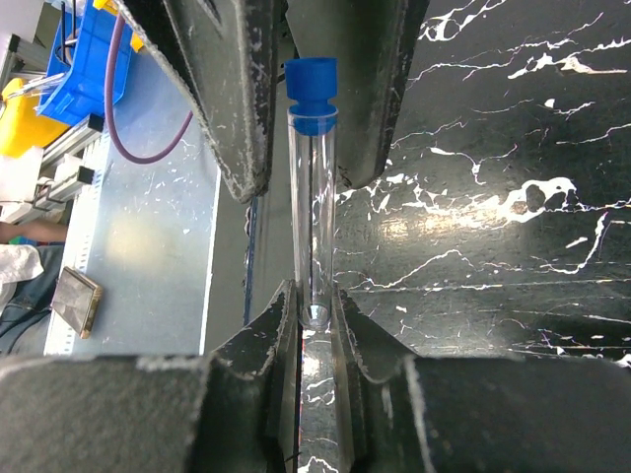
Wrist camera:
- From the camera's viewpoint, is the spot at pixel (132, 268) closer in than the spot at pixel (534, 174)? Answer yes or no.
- No.
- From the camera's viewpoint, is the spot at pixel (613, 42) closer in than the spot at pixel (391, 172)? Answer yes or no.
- Yes.
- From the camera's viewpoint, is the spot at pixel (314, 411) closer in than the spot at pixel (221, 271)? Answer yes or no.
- Yes.
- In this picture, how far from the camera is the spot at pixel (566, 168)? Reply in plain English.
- Its depth is about 22.7 centimetres.
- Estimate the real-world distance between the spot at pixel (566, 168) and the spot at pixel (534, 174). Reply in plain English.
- Roughly 1.7 centimetres in a straight line.
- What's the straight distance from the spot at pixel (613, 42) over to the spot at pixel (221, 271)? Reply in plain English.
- Around 36.1 centimetres, point to point.
